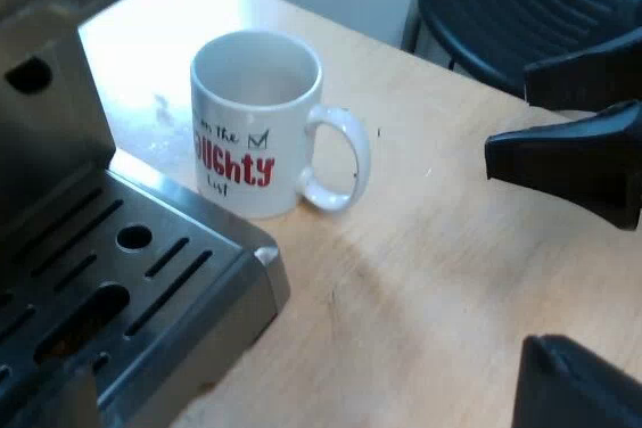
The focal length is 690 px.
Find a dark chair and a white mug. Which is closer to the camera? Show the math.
Dark chair: at (505, 0), depth ≈ 103.2 cm
White mug: at (255, 125), depth ≈ 39.9 cm
Comparison: 39.9 < 103.2
Answer: white mug
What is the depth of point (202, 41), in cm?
59.4
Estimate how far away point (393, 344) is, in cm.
40.7
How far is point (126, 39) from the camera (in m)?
0.587
